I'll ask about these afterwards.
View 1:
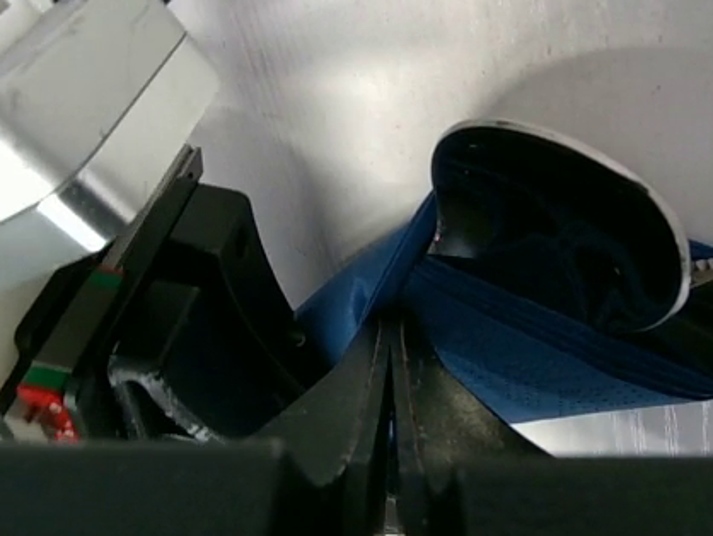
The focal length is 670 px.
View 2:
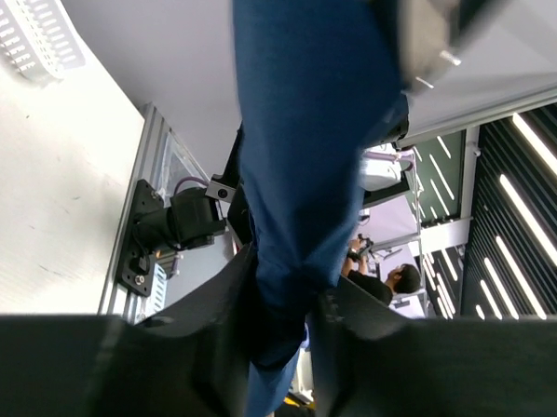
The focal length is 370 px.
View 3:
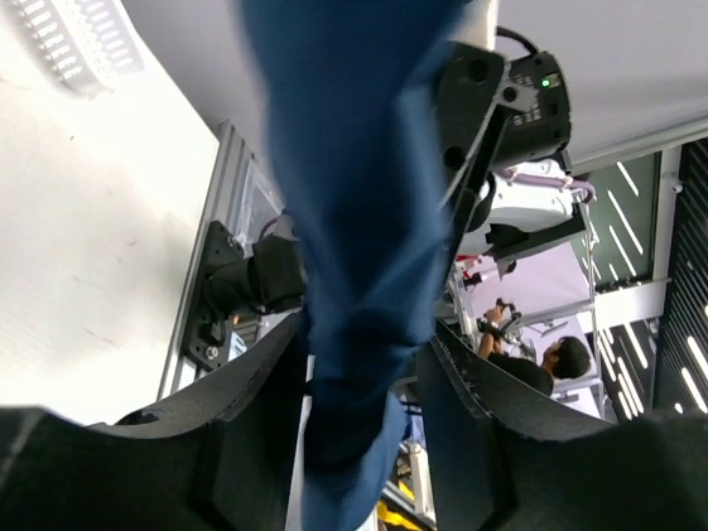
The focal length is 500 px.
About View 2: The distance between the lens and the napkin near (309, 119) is 0.071 m.
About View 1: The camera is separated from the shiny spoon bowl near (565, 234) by 0.115 m.
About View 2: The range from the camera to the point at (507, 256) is 3.435 m.
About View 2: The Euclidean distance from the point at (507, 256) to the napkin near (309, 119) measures 4.035 m.
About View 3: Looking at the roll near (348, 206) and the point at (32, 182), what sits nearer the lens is the roll near (348, 206).
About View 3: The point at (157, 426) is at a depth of 0.066 m.
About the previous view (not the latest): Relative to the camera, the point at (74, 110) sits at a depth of 0.521 m.
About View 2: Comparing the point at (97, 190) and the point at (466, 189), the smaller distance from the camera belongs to the point at (97, 190).
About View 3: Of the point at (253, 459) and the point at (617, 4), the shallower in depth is the point at (253, 459).
